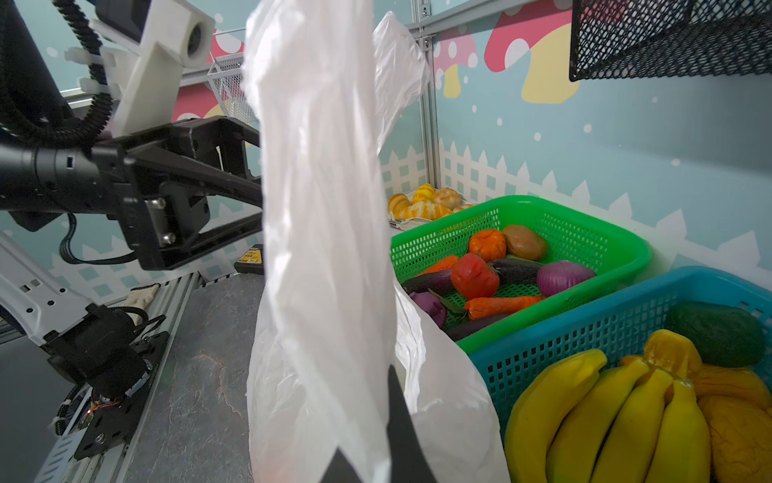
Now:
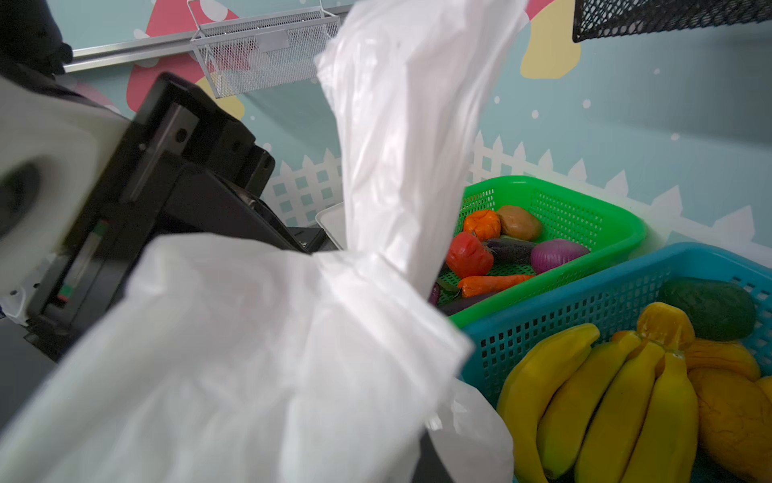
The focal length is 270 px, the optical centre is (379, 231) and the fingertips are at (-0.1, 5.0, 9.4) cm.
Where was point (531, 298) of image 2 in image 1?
[538, 323]
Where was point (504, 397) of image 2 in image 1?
[512, 424]
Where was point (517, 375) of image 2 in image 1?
[524, 401]
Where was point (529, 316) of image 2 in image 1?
[535, 341]
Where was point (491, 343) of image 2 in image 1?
[499, 369]
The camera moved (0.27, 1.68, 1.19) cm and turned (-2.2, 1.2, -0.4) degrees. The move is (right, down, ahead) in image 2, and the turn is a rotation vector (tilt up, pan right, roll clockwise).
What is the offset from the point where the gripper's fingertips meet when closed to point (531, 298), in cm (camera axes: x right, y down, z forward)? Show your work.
In image 1: (538, 323)
Lens distortion: small, but non-square pixels can throw off triangulation
Depth by eye ~ 29.7 cm
Right of the camera ~ 16.8 cm
Down from the camera ~ 6.9 cm
From the fingertips = (right, down, depth) - fingertips = (16.8, 6.9, 29.7) - (-0.1, 5.0, 9.4) = (16.9, 1.9, 20.3) cm
Is that point where the fingertips would close? no
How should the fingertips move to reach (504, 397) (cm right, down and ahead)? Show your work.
In image 1: (512, 424)
Lens distortion: small, but non-square pixels can throw off triangulation
Depth by eye ~ 26.3 cm
Right of the camera ~ 12.1 cm
Down from the camera ~ 15.2 cm
From the fingertips = (right, down, depth) - fingertips = (12.1, 15.2, 26.3) - (-0.1, 5.0, 9.4) = (12.2, 10.2, 16.9) cm
Is that point where the fingertips would close? no
